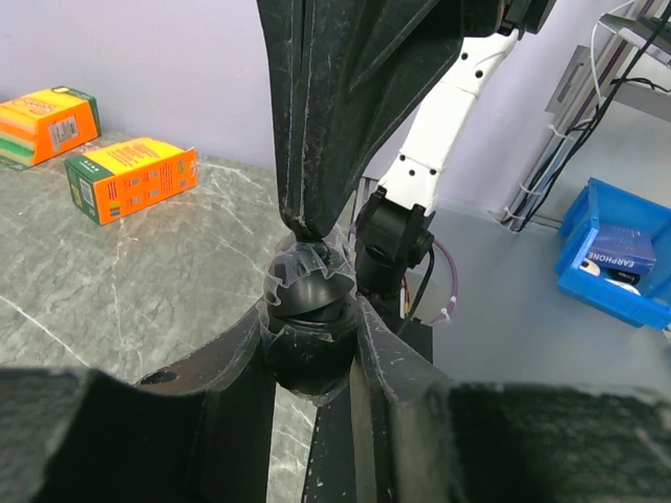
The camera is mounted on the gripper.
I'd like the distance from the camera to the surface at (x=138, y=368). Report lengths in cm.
The camera is 40.9 cm from the surface at (x=138, y=368).

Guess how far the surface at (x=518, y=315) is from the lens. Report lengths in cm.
The depth is 58.0 cm.

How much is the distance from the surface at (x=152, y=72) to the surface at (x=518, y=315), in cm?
It comes to 71.7 cm.

